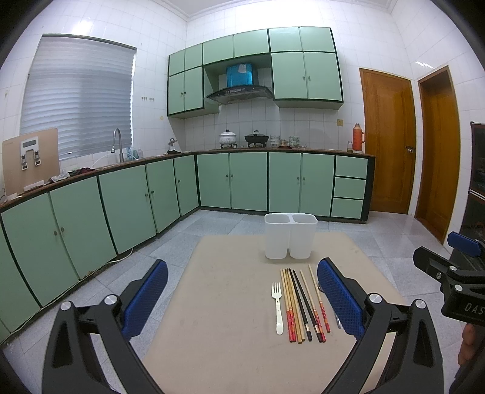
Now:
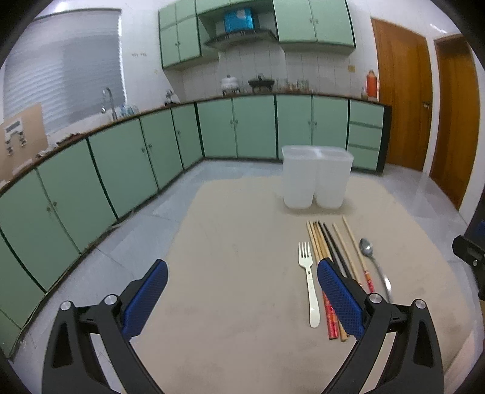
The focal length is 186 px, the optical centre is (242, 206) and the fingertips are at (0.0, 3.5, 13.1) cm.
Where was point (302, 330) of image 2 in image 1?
[272, 336]
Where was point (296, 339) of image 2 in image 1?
[267, 341]
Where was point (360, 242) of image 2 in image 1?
[319, 283]
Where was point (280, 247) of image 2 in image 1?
[259, 285]
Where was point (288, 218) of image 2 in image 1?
[267, 266]
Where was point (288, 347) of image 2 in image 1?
[261, 346]
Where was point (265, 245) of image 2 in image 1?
[248, 284]
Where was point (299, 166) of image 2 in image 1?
[276, 229]
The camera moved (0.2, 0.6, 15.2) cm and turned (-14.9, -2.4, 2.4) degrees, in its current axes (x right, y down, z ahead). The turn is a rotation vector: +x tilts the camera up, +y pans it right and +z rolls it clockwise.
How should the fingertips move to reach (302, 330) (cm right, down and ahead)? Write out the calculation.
In image 1: (272, 336)
Lens distortion: too large to triangulate
Depth by eye ≈ 18.7 cm
Right of the camera ≈ 7.6 cm
Down from the camera ≈ 15.6 cm
Offset = (right, down, depth) - fingertips = (7.6, 15.6, 18.7) - (0.0, 3.5, 13.1) = (7.6, 12.1, 5.6) cm
Between the fingers? no
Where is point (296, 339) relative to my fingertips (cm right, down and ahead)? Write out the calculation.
In image 1: (267, 341)
Lens distortion: too large to triangulate
Depth by eye ≈ 17.8 cm
Right of the camera ≈ 6.6 cm
Down from the camera ≈ 16.3 cm
Offset = (right, down, depth) - fingertips = (6.6, 16.3, 17.8) - (0.0, 3.5, 13.1) = (6.6, 12.8, 4.7) cm
Between the fingers? no
